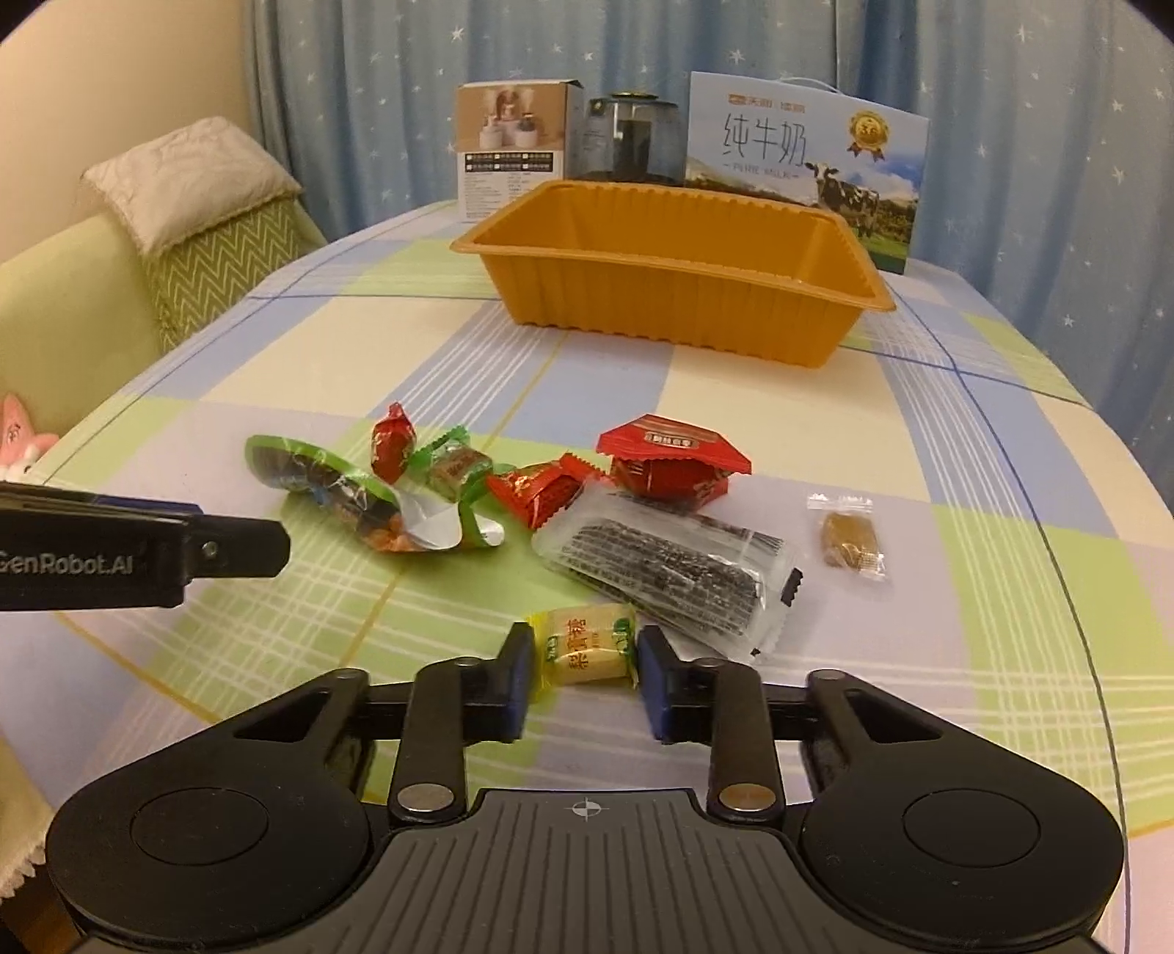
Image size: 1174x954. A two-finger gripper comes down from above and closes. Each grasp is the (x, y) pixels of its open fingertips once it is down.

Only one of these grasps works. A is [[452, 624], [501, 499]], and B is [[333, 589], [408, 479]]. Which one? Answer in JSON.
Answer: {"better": "B", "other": "off_balance"}

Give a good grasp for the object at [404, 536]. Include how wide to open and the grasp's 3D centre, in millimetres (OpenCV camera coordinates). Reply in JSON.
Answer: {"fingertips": [[307, 578], [391, 472]], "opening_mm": 64, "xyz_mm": [-92, 6, 205]}

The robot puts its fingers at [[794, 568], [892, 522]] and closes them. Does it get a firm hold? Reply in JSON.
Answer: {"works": true}

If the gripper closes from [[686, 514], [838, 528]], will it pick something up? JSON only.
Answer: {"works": false, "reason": "finger_hits_object"}

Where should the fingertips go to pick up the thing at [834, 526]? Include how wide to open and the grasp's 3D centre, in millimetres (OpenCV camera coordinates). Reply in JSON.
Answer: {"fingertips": [[828, 507], [873, 589]], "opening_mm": 47, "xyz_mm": [108, 16, 206]}

